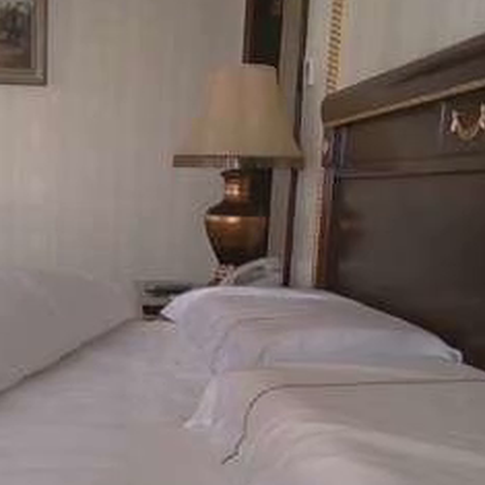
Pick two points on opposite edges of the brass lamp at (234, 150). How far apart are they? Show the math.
Actual size ≈ 57.7 cm
Edges: (211, 75), (263, 243)
Size in pixels = √((263 − 211)² + (243 − 75)²) = 176 px
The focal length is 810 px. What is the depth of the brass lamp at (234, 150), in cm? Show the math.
Depth = focal length × actual size / size in pixels = 810 × 57.7 / 176 = 265.6 cm
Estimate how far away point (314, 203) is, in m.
2.546
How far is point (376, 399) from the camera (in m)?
0.961
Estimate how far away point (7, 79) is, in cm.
384.4
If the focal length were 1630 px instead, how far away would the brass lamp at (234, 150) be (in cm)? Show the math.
Depth = focal length × actual size / size in pixels = 1630 × 57.7 / 176 = 534.4 cm
